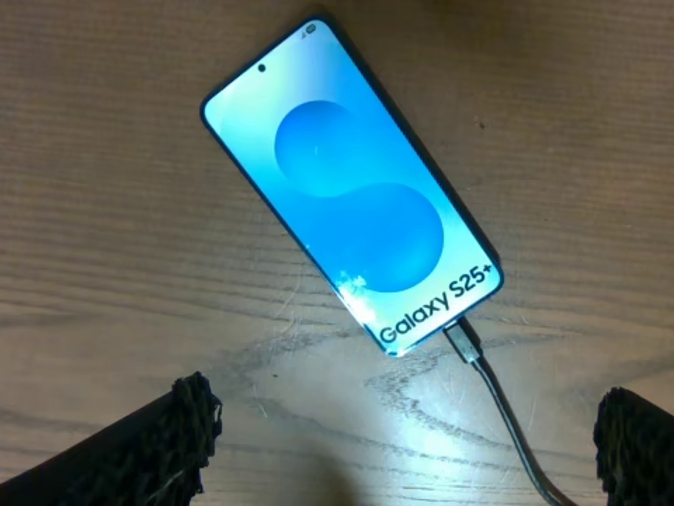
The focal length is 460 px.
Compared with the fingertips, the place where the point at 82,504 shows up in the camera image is lower.
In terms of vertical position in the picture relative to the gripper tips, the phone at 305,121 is further up.
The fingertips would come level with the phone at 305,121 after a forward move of 14.7 cm.
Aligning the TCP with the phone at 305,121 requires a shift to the left.
